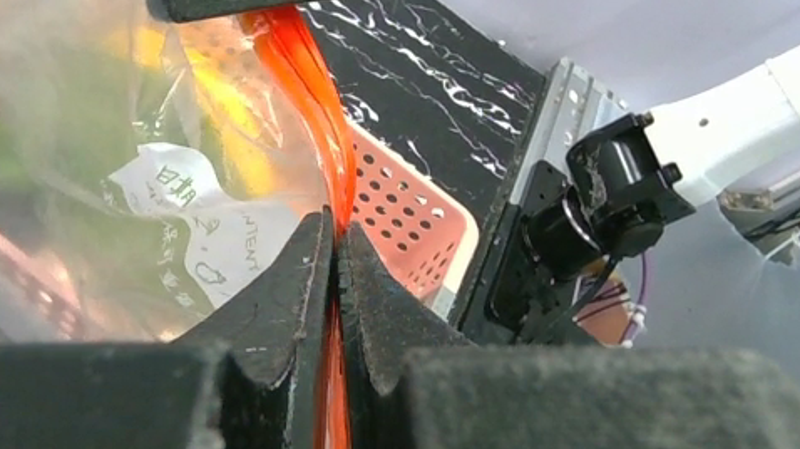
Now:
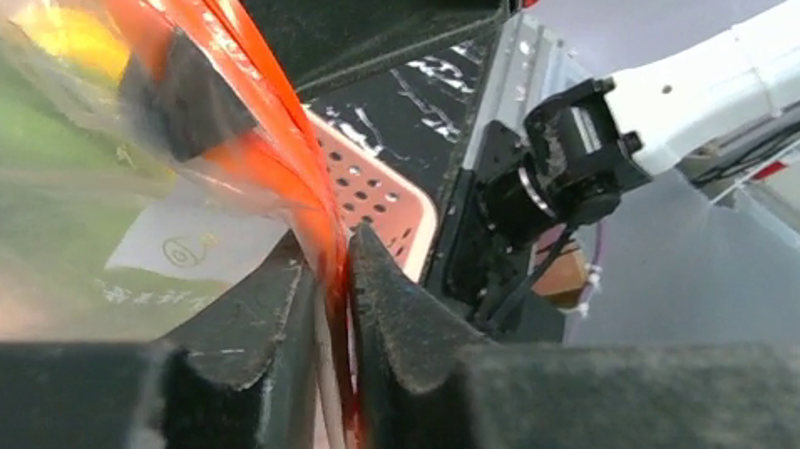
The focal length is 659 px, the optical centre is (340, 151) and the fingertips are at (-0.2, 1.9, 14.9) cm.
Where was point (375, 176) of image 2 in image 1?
[422, 193]
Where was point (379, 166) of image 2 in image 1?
[425, 184]
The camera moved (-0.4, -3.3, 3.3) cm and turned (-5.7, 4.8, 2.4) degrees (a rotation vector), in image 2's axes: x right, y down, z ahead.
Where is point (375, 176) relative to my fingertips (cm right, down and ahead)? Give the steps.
Match in image 1: (422, 193)
Lens distortion: small
With the camera's turn undone = (422, 193) rotated by (5.7, -4.8, -2.4) degrees = (367, 125)
Shift in y = 125 - 176 = -51 px
Pixels from centre = 125 - 151 = -26 px
Depth = (focal length * move down - pixels from centre * move ahead) / shift = (659 * (-3.3) - (-26) * 3.3) / (-51) = (-2174.7 - (-85.8)) / (-51) = -2088.9 / (-51) = 41.0 cm
Right of the camera = (x - centre x) * depth / focal length = (375 - 340) * 41.0 / 659 = 2.2 cm
Down from the camera = (y - centre y) * depth / focal length = (176 - 151) * 41.0 / 659 = 1.6 cm
Offset = (right, down, depth) - fingertips = (2.2, 1.6, 41.0) - (-0.2, 1.9, 14.9) = (2.4, -0.3, 26.1) cm
Is that point where the fingertips would close? no
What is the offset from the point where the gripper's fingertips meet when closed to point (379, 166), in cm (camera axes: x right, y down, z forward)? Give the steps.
Match in image 1: (425, 184)
Lens distortion: small
With the camera's turn undone = (425, 184) rotated by (5.7, -4.8, -2.4) degrees = (369, 116)
Shift in y = 116 - 166 = -50 px
Pixels from centre = 116 - 151 = -35 px
Depth = (focal length * move down - pixels from centre * move ahead) / shift = (659 * (-3.3) - (-35) * 3.3) / (-50) = (-2174.7 - (-115.5)) / (-50) = -2059.2 / (-50) = 41.2 cm
Right of the camera = (x - centre x) * depth / focal length = (379 - 340) * 41.2 / 659 = 2.4 cm
Down from the camera = (y - centre y) * depth / focal length = (166 - 151) * 41.2 / 659 = 0.9 cm
Offset = (right, down, depth) - fingertips = (2.4, 0.9, 41.2) - (-0.2, 1.9, 14.9) = (2.6, -1.0, 26.3) cm
Is that point where the fingertips would close? no
